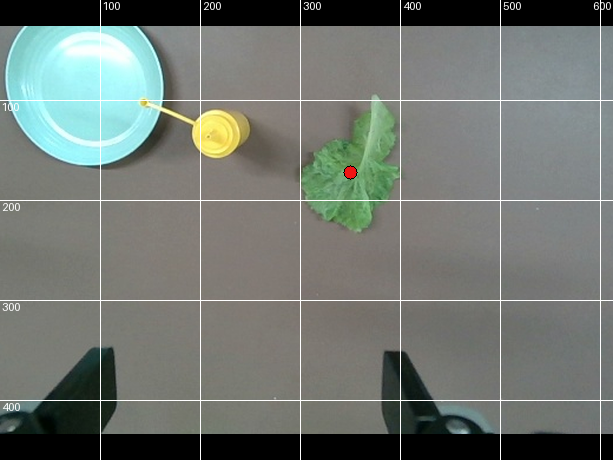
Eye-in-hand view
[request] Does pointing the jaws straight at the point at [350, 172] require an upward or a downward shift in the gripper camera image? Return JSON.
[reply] {"estimate": "up"}
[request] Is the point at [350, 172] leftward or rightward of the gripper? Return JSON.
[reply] {"estimate": "right"}
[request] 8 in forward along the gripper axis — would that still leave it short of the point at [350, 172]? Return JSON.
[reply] {"estimate": true}
